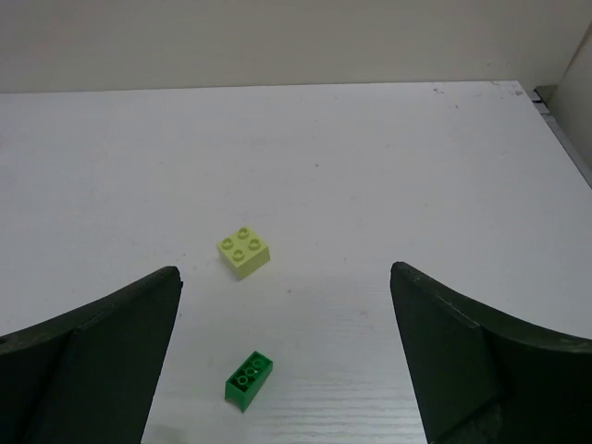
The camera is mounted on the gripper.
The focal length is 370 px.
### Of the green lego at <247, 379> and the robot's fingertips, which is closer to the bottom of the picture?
the green lego at <247, 379>

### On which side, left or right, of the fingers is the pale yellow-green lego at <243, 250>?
left

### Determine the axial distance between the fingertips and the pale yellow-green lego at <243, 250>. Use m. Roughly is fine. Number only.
0.09

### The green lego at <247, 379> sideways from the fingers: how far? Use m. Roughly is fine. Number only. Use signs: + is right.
-0.03

